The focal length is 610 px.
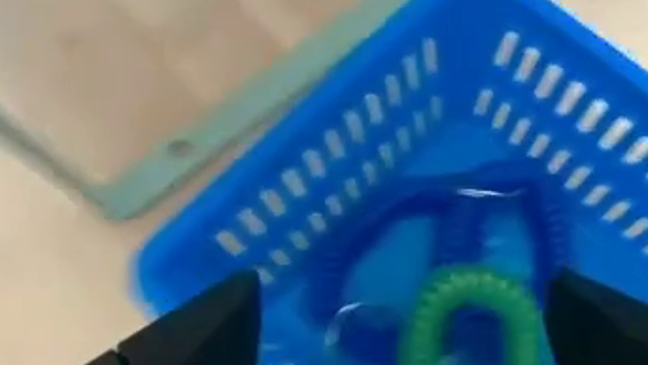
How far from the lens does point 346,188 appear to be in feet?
0.567

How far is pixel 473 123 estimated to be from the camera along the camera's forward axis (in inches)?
7.48

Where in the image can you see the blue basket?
[639,282]

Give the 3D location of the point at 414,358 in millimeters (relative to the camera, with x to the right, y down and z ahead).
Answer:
(23, 44, 154)

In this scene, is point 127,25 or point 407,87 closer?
point 407,87

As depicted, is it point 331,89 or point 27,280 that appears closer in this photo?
point 331,89

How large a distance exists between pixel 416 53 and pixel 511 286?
0.063 metres

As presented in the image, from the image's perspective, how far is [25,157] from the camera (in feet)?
0.687

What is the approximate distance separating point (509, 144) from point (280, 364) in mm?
93

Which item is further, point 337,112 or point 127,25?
point 127,25

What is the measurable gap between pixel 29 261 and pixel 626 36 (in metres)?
0.208

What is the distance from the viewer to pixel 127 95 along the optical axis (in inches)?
8.42

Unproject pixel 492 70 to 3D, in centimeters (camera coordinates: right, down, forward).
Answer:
(4.7, -3.1, 16.9)

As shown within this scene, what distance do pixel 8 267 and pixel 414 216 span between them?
12.8cm

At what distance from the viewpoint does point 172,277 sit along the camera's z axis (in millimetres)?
135

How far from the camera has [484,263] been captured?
0.178 meters

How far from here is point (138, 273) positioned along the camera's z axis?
13.1 cm

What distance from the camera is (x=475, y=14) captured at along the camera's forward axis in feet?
0.509
